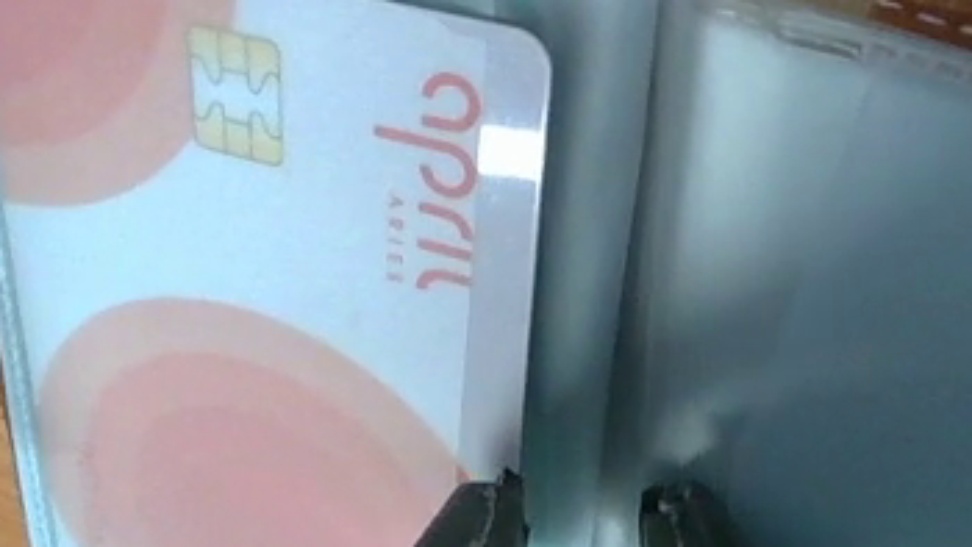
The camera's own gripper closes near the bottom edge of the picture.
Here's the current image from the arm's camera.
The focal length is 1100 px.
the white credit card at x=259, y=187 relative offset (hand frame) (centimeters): left: 3; up: 3; forward: 1
